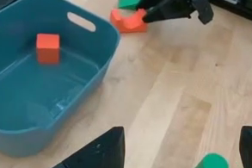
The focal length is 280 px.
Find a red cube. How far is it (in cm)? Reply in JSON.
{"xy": [48, 47], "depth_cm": 38.6}
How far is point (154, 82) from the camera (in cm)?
43.1
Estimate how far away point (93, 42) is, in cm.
39.9
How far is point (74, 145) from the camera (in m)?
0.337
